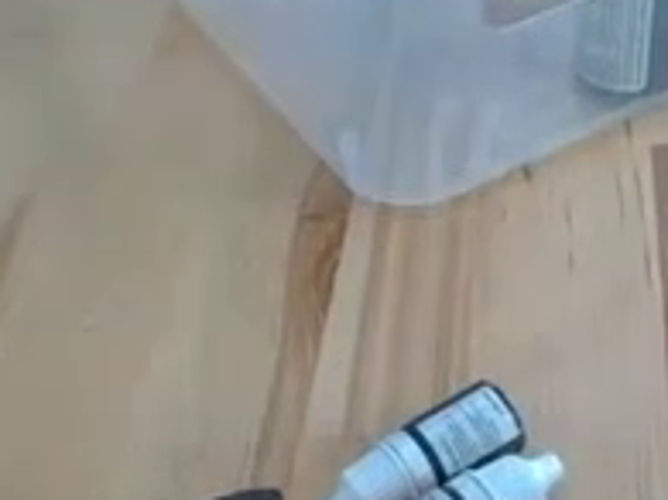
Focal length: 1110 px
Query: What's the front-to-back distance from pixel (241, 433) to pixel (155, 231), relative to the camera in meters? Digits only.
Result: 0.067
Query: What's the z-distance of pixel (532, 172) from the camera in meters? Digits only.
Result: 0.333
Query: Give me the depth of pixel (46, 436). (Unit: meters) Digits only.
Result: 0.282
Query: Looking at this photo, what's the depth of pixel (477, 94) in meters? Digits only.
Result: 0.305
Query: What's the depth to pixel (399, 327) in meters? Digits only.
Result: 0.293
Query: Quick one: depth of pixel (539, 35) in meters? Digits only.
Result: 0.304
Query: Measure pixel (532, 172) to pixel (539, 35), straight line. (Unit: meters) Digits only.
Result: 0.045
